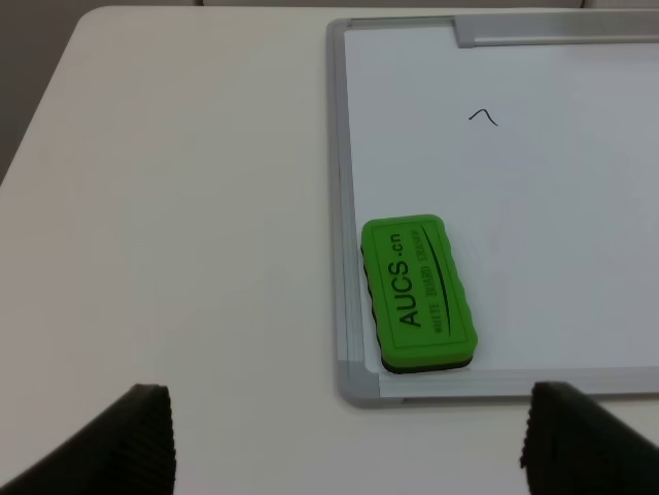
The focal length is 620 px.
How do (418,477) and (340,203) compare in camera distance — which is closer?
(418,477)

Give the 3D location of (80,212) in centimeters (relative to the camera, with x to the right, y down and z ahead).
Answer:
(-17.3, -2.2, 44.2)

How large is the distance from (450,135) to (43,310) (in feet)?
1.036

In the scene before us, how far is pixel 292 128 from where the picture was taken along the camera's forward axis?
494 millimetres

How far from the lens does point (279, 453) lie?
346 mm

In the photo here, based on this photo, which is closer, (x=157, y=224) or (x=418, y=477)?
(x=418, y=477)

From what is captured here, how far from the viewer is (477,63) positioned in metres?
0.542

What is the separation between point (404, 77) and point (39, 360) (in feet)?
1.152

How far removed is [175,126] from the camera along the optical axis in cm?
49.4

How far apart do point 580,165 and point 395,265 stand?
18.0cm

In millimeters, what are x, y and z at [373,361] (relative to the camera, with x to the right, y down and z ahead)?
(27, 70, 375)

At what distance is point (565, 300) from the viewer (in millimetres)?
403

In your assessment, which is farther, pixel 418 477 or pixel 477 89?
pixel 477 89

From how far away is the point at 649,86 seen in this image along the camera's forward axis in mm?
523

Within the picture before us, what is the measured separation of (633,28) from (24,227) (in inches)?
21.20

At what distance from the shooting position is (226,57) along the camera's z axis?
54.6 cm

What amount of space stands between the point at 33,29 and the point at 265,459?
20.27 inches

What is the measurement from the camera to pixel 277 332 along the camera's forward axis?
0.390m

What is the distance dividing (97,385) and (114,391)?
12mm

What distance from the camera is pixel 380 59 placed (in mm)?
546

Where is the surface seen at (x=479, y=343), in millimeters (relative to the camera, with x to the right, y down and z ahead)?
(92, 61, 383)
